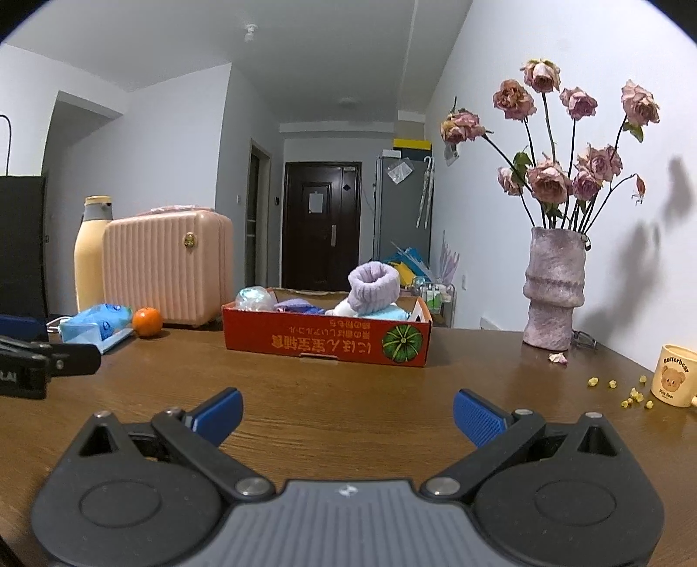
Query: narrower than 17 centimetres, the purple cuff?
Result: Yep.
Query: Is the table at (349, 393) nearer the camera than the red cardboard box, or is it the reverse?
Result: table
